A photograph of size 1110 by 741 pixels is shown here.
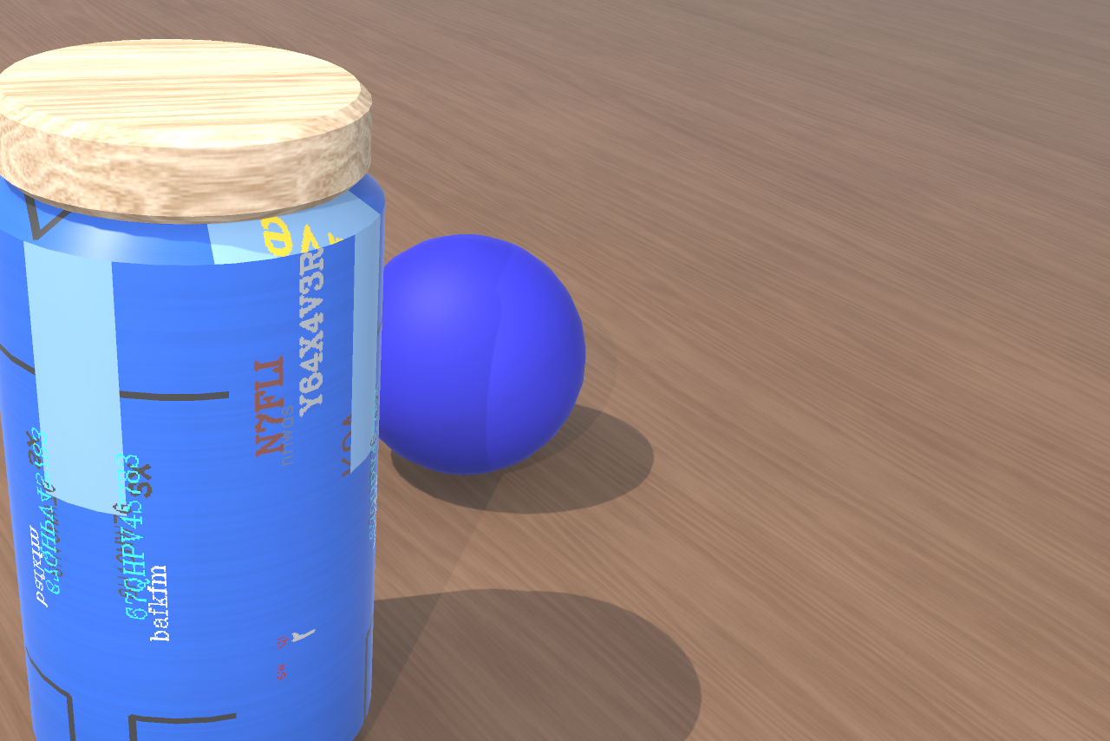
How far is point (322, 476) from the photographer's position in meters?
0.249

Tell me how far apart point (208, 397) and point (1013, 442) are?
0.295 metres

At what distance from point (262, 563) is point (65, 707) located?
0.168ft

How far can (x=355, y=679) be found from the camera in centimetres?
28.1

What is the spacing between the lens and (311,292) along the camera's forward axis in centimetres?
23.2

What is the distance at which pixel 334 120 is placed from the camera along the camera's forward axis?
9.01 inches

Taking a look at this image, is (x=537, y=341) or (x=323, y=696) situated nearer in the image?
(x=323, y=696)

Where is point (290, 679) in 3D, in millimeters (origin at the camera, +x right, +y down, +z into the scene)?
(-49, 58, 262)

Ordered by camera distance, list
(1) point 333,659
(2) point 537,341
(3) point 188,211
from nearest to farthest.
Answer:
(3) point 188,211, (1) point 333,659, (2) point 537,341

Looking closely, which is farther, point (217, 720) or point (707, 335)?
point (707, 335)

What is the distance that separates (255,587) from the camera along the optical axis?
24.9cm

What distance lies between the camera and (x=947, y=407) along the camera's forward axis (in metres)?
0.463

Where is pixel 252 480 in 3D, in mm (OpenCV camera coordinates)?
(-51, 19, 239)

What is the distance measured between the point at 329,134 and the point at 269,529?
70mm

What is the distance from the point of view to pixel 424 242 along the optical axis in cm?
38.4

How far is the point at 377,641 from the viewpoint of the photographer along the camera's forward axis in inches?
12.87

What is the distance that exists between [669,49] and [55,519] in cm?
72.2

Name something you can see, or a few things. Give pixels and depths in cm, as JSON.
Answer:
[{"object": "jar", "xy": [191, 389], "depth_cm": 22.8}]
